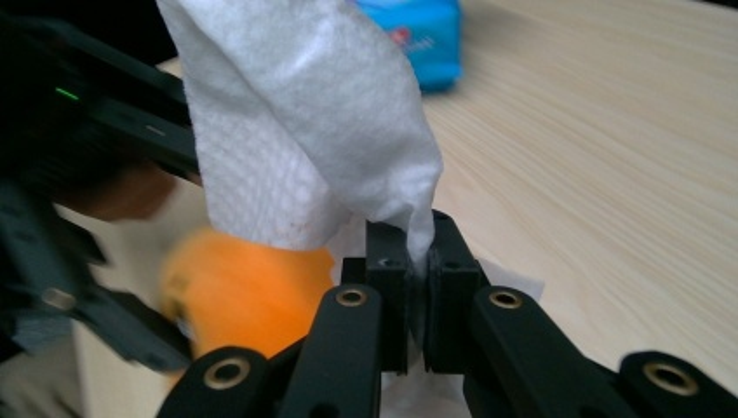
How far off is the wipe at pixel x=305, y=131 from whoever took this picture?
Around 8cm.

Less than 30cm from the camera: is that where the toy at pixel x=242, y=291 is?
Yes.

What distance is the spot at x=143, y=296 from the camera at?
Around 24cm.

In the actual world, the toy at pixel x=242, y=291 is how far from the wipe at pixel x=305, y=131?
Around 6cm.

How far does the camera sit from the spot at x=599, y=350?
Around 18cm.

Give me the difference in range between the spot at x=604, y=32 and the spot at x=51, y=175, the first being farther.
Around 22cm.

